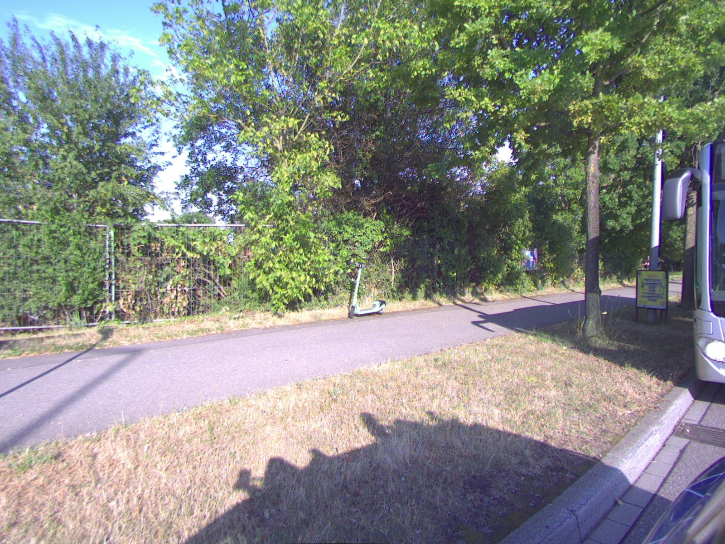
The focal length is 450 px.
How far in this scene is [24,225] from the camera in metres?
7.48

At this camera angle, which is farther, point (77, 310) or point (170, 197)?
point (170, 197)

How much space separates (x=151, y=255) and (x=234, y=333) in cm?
338

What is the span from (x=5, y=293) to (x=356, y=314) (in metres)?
6.54

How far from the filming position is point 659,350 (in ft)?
23.9

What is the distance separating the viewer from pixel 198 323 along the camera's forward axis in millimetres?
7678

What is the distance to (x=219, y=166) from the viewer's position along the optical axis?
1044cm

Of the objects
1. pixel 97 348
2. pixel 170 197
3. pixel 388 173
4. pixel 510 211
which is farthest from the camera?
pixel 510 211

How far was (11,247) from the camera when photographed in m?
7.45

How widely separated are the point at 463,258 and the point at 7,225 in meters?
11.6

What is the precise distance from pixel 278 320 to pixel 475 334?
3.66m

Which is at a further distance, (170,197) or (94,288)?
(170,197)

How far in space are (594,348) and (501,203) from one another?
8.58 m

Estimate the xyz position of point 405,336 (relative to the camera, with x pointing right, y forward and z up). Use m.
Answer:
(0.73, 7.77, -1.05)

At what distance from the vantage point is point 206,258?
360 inches

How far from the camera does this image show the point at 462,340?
7598 millimetres

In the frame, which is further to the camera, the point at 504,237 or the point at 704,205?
the point at 504,237

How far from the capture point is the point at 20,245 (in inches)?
292

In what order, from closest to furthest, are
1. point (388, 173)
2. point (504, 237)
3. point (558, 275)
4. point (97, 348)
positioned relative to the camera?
point (97, 348), point (388, 173), point (504, 237), point (558, 275)

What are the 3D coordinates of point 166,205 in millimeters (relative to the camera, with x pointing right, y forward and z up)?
(-3941, 8852, 1299)

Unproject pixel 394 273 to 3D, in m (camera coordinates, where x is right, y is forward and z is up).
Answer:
(0.82, 11.80, -0.03)

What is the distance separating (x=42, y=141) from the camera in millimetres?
7450

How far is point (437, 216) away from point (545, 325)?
15.9ft
